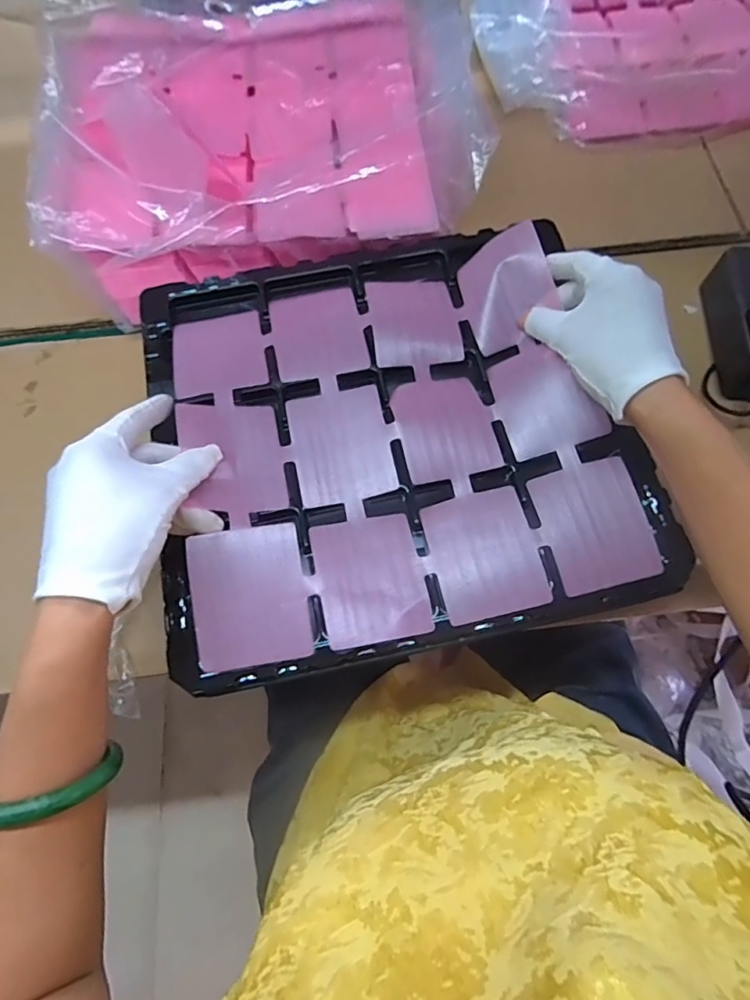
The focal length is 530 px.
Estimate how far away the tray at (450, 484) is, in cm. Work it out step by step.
Edges: (167, 651), (692, 547)
Actual size ≈ 40.6 cm
Size in pixels = √((692 − 167)² + (651 − 547)²) = 535 px
Depth = focal length × actual size / size in pixels = 530 × 40.6 / 535 = 40.2 cm
